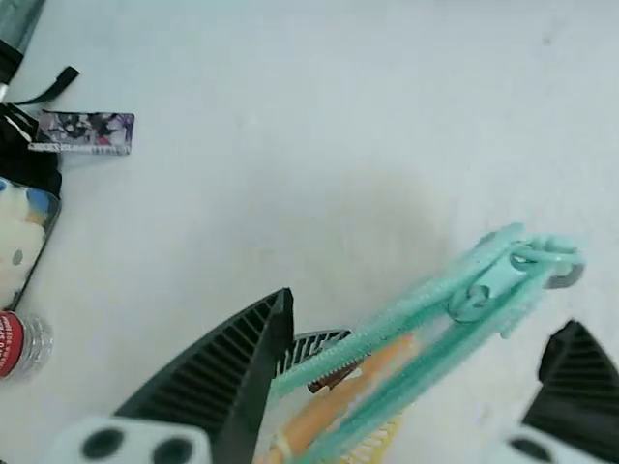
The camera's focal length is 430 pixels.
1. What's the depth to the spot at [299, 159]?
A. 69 cm
B. 40 cm
B
2. What's the depth to the spot at [435, 53]?
A. 19 cm
B. 38 cm
B
3. What's the depth to the spot at [35, 393]?
A. 43 cm
B. 18 cm
C. 67 cm
D. 28 cm
A
4. What's the depth to the spot at [87, 24]?
A. 55 cm
B. 37 cm
A
5. What's the depth to the spot at [88, 334]?
A. 43 cm
B. 92 cm
C. 20 cm
A
6. What's the depth to the spot at [388, 75]?
A. 65 cm
B. 39 cm
B
